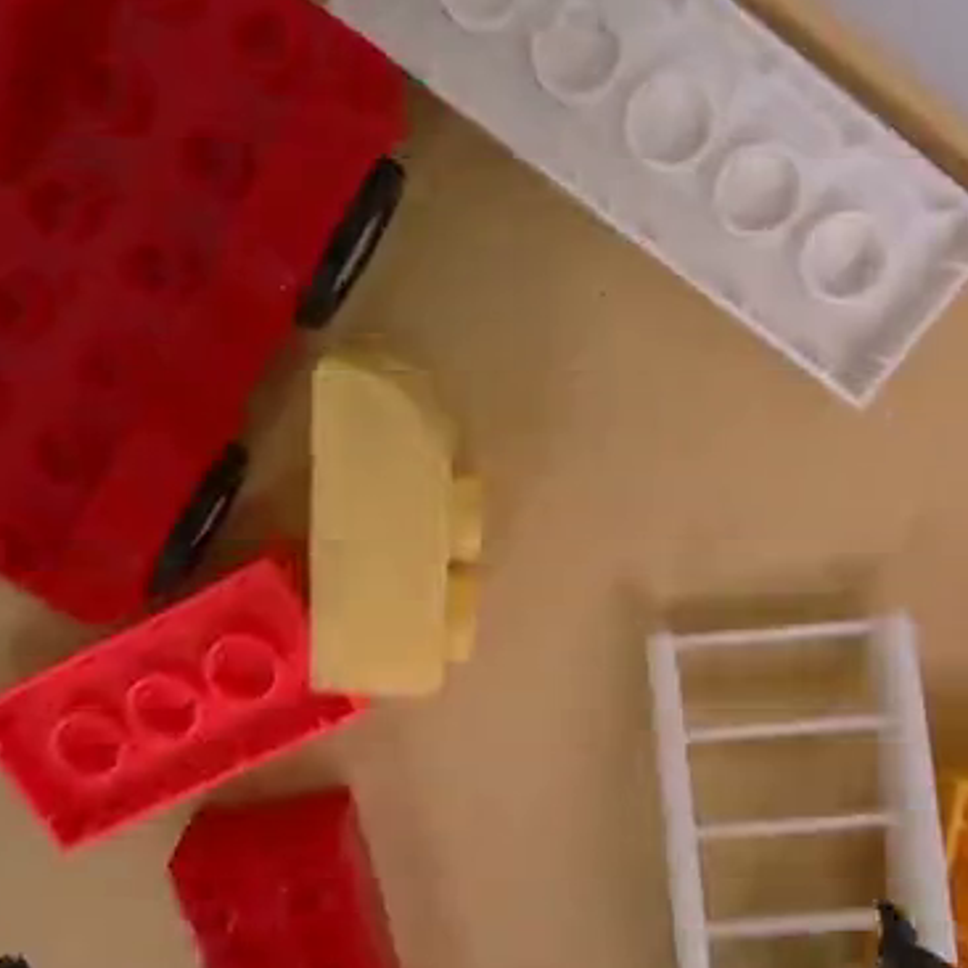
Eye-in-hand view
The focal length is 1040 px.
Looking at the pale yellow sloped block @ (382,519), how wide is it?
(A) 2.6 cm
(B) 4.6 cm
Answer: (A) 2.6 cm
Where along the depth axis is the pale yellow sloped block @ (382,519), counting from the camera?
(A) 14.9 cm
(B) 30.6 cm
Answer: (A) 14.9 cm
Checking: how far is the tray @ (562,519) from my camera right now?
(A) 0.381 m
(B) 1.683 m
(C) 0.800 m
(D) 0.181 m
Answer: (D) 0.181 m
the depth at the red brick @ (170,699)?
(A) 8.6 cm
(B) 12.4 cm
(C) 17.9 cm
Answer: (C) 17.9 cm
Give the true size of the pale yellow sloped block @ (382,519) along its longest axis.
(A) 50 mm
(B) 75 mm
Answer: (A) 50 mm
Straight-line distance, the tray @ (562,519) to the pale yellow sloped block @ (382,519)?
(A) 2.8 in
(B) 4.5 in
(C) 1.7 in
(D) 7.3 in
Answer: (C) 1.7 in
